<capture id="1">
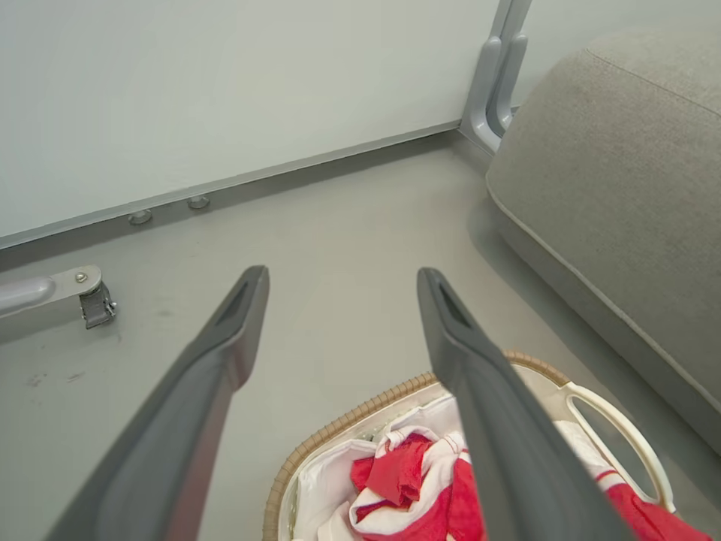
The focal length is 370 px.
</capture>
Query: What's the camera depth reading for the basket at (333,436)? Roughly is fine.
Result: about 307 millimetres
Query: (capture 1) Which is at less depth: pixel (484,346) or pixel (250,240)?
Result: pixel (484,346)
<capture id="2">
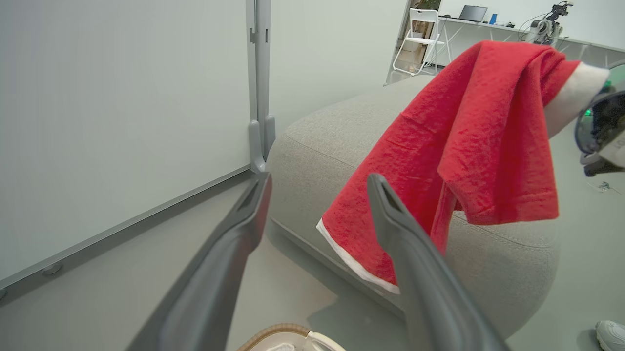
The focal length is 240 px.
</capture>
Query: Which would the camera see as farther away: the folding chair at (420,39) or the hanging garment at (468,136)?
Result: the folding chair
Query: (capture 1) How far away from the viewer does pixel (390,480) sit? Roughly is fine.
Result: about 306 millimetres
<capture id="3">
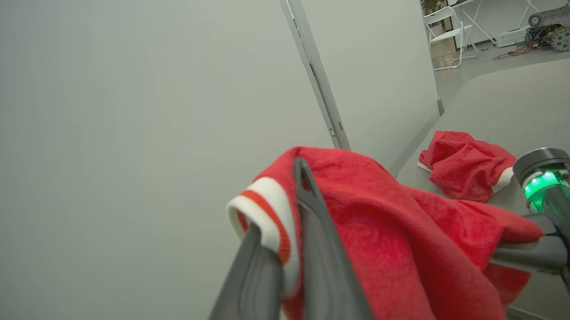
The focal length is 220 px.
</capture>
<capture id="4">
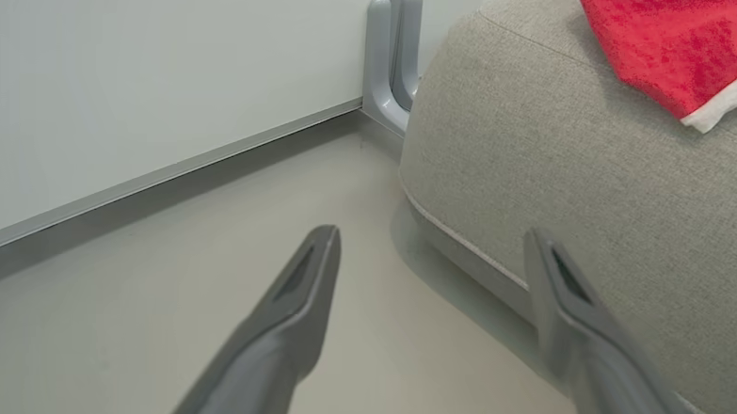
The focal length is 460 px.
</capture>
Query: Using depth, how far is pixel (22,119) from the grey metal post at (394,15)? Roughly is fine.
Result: about 483 millimetres
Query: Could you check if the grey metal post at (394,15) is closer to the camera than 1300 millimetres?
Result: yes
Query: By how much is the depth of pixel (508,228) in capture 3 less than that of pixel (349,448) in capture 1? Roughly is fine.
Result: 197 millimetres
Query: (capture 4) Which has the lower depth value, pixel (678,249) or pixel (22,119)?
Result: pixel (678,249)
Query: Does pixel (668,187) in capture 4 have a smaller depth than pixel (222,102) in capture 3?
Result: yes
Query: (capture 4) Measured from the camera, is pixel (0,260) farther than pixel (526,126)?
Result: yes
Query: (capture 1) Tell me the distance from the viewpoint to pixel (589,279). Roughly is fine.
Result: about 463 millimetres
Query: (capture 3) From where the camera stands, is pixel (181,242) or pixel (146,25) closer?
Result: pixel (146,25)
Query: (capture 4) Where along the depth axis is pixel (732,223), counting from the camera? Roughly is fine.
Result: about 286 millimetres
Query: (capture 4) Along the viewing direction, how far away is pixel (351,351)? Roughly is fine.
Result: about 502 millimetres
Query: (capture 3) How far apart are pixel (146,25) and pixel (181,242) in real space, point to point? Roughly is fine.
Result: about 476 millimetres
